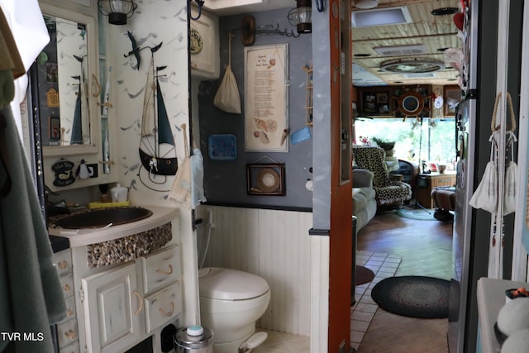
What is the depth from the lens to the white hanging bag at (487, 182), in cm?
167.9
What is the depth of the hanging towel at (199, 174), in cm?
262.3
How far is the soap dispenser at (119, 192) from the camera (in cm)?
272.1
